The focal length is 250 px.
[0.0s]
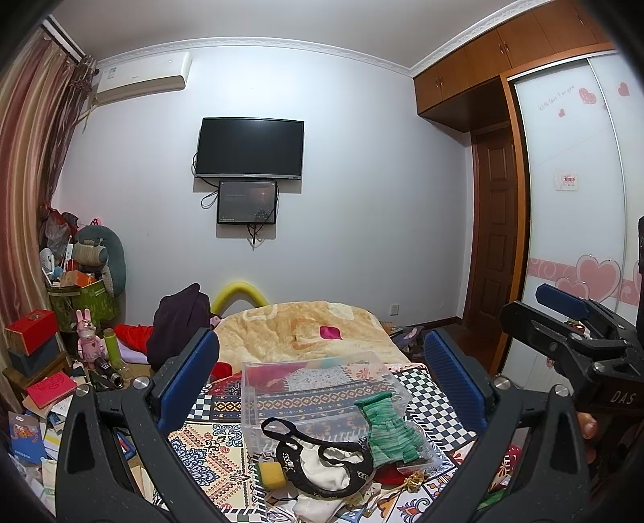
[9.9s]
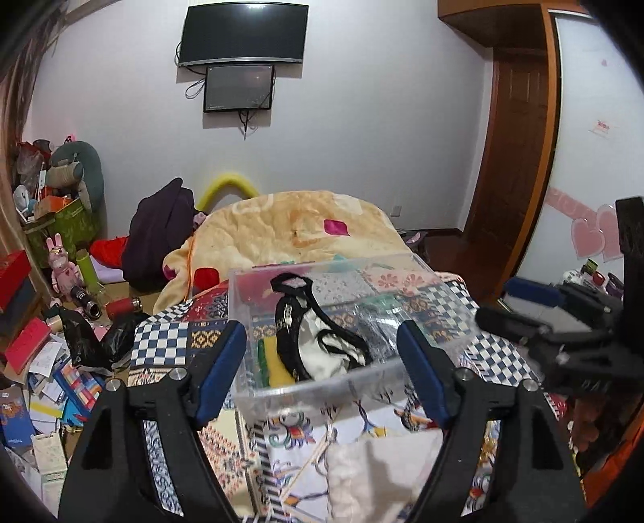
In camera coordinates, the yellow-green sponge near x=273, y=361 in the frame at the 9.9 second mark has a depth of 22 cm.
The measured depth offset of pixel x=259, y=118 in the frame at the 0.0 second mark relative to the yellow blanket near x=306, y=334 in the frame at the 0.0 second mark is 55 cm.
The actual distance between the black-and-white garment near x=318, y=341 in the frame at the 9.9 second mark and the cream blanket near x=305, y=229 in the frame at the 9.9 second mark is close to 56 cm.
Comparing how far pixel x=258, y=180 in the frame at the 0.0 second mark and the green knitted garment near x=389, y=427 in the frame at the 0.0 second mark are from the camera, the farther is pixel x=258, y=180 in the frame at the 0.0 second mark.
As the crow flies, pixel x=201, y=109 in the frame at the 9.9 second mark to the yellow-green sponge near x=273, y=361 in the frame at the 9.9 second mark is 148 cm.
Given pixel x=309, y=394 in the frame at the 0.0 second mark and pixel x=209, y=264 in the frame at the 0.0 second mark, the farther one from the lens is pixel x=209, y=264 in the frame at the 0.0 second mark.
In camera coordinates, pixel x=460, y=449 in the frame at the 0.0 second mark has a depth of 26 cm.
